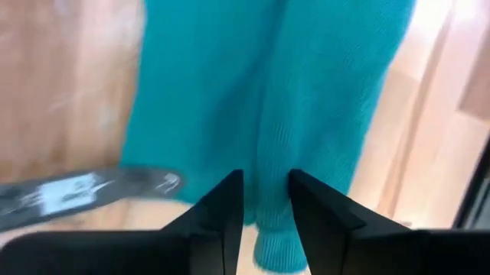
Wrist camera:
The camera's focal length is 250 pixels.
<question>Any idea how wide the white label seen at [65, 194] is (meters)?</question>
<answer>I'd say 0.013 m.</answer>
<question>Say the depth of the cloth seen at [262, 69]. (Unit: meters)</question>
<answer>I'd say 0.128 m.</answer>
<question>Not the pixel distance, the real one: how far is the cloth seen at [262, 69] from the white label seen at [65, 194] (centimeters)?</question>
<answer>About 10.9 cm, straight-line.</answer>
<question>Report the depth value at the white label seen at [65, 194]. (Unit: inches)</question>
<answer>Estimated at 4.3 in.</answer>
